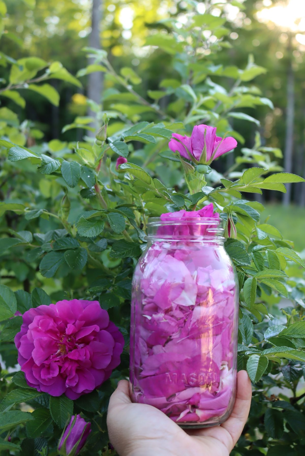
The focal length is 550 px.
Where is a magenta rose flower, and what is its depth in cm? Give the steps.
Position in the image: (68, 347)
Endpoints: (18, 355), (123, 339)
Size in pixels = sqrt((123 - 18)**2 + (355 - 339)**2) = 106 px
True size ~ 8.8 cm
Distance = focal length * true size / size in pixels = 550 * 8.8 / 106 = 45.7 cm
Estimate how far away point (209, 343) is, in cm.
40.2
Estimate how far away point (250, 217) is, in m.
0.484
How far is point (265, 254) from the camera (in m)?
0.488
